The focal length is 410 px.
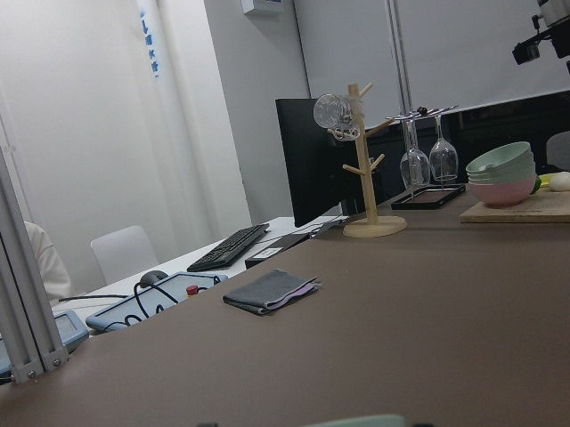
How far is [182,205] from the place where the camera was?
2.765 metres

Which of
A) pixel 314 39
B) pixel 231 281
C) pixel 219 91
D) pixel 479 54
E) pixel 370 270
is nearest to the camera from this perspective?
pixel 370 270

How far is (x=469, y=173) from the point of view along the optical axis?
35.53 inches

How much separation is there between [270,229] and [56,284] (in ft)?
2.595

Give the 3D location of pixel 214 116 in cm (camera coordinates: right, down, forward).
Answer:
(-43.0, -60.4, 250.2)

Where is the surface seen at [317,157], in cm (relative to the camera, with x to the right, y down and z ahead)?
(8.6, -15.6, 110.9)

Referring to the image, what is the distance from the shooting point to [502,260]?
646 millimetres

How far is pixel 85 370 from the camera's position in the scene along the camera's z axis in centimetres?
55.8

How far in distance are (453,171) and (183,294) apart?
81.1 cm

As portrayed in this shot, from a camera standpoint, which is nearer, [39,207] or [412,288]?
[412,288]

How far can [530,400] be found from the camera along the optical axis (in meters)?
0.343

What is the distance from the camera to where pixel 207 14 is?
7.715ft

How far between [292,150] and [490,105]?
166.2cm

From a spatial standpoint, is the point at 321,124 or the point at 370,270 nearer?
the point at 370,270

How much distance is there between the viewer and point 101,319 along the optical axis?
95.5 cm

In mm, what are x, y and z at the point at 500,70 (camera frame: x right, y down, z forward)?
(1095, -739, 2099)

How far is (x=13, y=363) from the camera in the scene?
1.792 ft

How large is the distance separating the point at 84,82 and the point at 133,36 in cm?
45.4

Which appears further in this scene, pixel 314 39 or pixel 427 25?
pixel 314 39

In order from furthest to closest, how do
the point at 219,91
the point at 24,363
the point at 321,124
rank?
the point at 219,91 > the point at 321,124 > the point at 24,363

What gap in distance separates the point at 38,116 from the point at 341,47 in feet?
6.093

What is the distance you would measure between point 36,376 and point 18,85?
213.6 cm

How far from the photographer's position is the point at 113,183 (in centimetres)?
254.7
